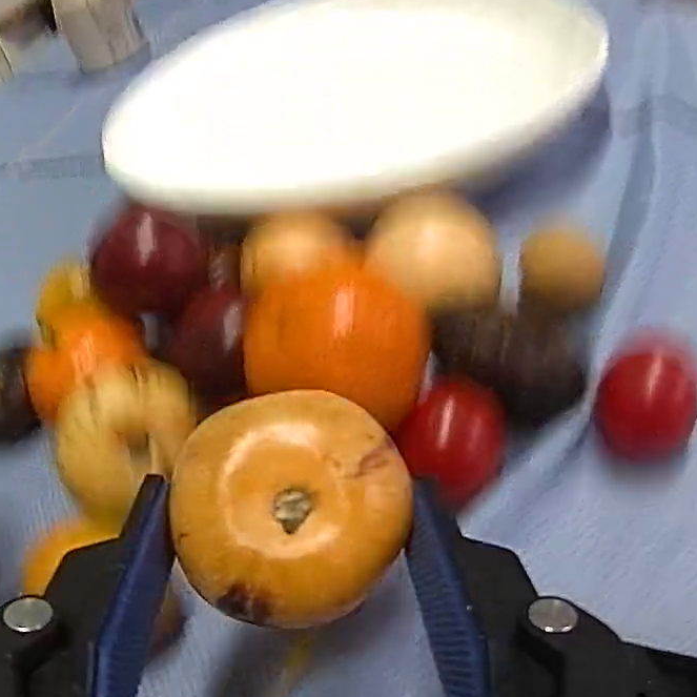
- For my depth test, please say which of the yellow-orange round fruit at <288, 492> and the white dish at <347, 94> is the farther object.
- the white dish
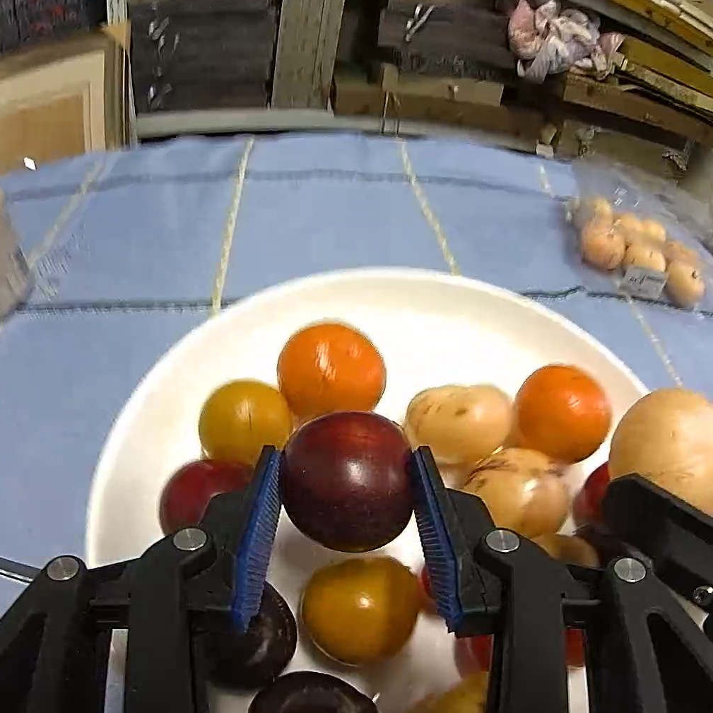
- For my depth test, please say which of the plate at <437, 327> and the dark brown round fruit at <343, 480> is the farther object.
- the plate
